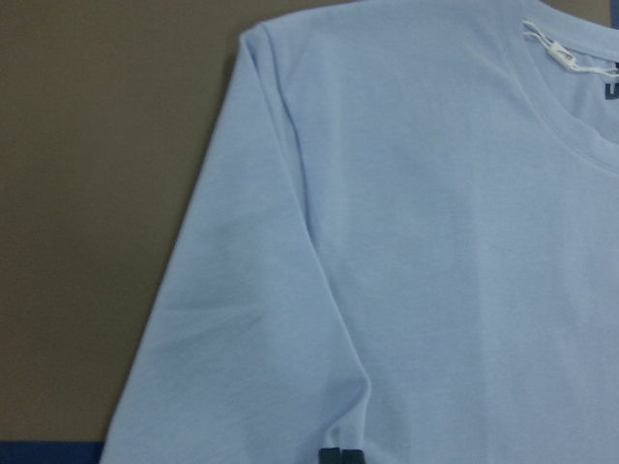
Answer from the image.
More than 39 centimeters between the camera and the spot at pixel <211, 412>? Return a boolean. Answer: false
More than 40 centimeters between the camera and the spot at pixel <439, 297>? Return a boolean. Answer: false
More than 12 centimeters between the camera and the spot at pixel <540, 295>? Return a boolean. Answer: true
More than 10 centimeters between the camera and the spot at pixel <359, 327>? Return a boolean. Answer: true
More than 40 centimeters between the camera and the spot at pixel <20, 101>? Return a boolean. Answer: false
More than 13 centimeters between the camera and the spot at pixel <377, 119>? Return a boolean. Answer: true
